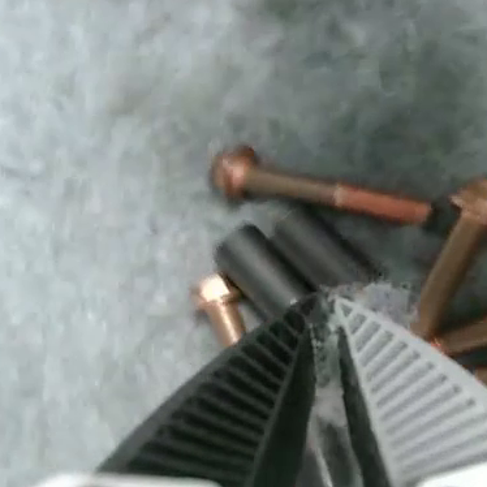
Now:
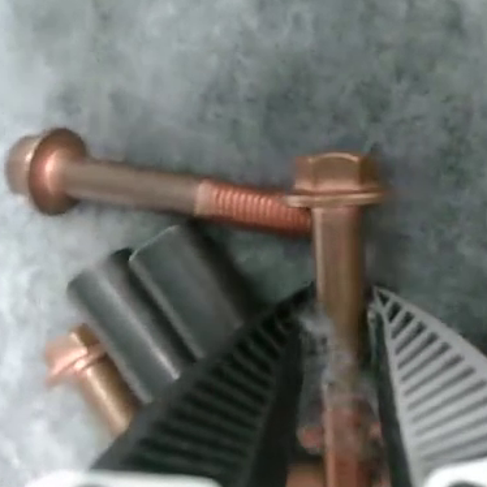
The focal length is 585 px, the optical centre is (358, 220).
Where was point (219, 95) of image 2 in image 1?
[344, 128]
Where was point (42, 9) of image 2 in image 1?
[235, 64]
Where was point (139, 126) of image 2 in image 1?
[286, 144]
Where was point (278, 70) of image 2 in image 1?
[386, 115]
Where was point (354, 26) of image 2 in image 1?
[441, 92]
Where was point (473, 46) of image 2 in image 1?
out of view
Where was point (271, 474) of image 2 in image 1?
on the gripper
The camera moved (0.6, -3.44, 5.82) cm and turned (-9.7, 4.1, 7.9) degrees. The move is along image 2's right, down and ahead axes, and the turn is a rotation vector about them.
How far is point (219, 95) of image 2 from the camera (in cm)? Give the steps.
Same point in image 1: (344, 128)
Lens distortion: small
Without the rotation = (344, 128) rotated by (9.7, -4.1, -7.9) degrees = (280, 28)
Shift in y = 28 - 95 = -67 px
Pixels from centre = 28 - 220 = -192 px
Depth = (focal length * move down - pixels from centre * move ahead) / shift = (585 * (-3.44) - (-192) * 5.82) / (-67) = (-2012.4 - (-1117.44)) / (-67) = -894.96 / (-67) = 13.4 cm
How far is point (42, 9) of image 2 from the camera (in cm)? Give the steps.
Same point in image 1: (235, 64)
Lens distortion: small
Without the rotation = (235, 64) rotated by (9.7, -4.1, -7.9) degrees = (152, -29)
Shift in x = 152 - 42 = 110 px
Pixels from centre = 152 - 358 = -206 px
Depth = (focal length * move right - pixels from centre * move ahead) / shift = (585 * 0.6 - (-206) * 5.82) / 110 = (351 - (-1198.92)) / 110 = 1549.92 / 110 = 14.1 cm
